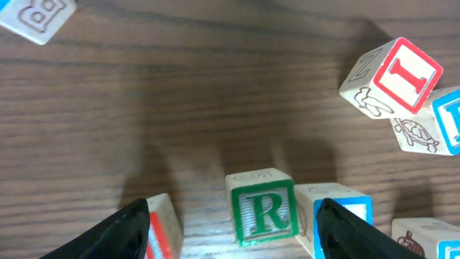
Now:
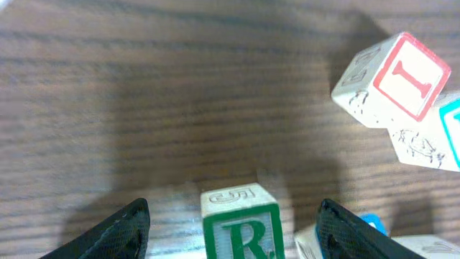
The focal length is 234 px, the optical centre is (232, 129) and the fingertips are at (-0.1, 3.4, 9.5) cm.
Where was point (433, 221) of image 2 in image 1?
[433, 206]
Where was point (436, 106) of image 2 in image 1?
[430, 100]
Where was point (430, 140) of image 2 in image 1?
[426, 130]
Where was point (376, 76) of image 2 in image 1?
[376, 74]
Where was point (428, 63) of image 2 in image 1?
[421, 63]
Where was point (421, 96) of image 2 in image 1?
[416, 92]
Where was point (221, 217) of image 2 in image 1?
[244, 190]
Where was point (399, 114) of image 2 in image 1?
[398, 107]
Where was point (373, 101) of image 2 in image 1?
[375, 96]
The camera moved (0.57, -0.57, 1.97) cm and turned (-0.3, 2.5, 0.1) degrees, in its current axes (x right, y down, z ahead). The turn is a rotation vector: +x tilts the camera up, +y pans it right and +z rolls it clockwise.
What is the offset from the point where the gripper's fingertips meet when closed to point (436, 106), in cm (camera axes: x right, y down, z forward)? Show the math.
In image 1: (430, 100)
Lens distortion: small
With the camera's turn undone = (430, 100) rotated by (0.3, -2.5, -0.1) degrees = (413, 99)
Shift in x = 413 - 436 = -23 px
Pixels from centre = 413 - 232 = 181 px
Depth = (focal length * move right - pixels from centre * move ahead) / shift = (234 * 0.57 - 181 * 1.97) / (-23) = (133.38 - 356.57) / (-23) = -223.19 / (-23) = 9.7 cm
Right of the camera = (x - centre x) * depth / focal length = (436 - 232) * 9.7 / 234 = 8.5 cm
Down from the camera = (y - centre y) * depth / focal length = (106 - 129) * 9.7 / 234 = -1.0 cm
From the fingertips = (right, down, depth) - fingertips = (8.5, -1.0, 9.7) - (-0.1, 3.4, 9.5) = (8.6, -4.4, 0.2) cm
If I closed now, would that point be between the fingertips? no
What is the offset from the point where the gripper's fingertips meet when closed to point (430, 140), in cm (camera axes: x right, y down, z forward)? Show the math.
In image 1: (426, 130)
Lens distortion: small
With the camera's turn undone = (426, 130) rotated by (0.3, -2.5, -0.1) degrees = (409, 128)
Shift in x = 409 - 430 = -21 px
Pixels from centre = 409 - 232 = 177 px
Depth = (focal length * move right - pixels from centre * move ahead) / shift = (234 * 0.57 - 177 * 1.97) / (-21) = (133.38 - 348.69) / (-21) = -215.31 / (-21) = 10.3 cm
Right of the camera = (x - centre x) * depth / focal length = (430 - 232) * 10.3 / 234 = 8.7 cm
Down from the camera = (y - centre y) * depth / focal length = (140 - 129) * 10.3 / 234 = 0.5 cm
From the fingertips = (right, down, depth) - fingertips = (8.7, 0.5, 10.3) - (-0.1, 3.4, 9.5) = (8.8, -2.9, 0.8) cm
If I closed now, would that point be between the fingertips? no
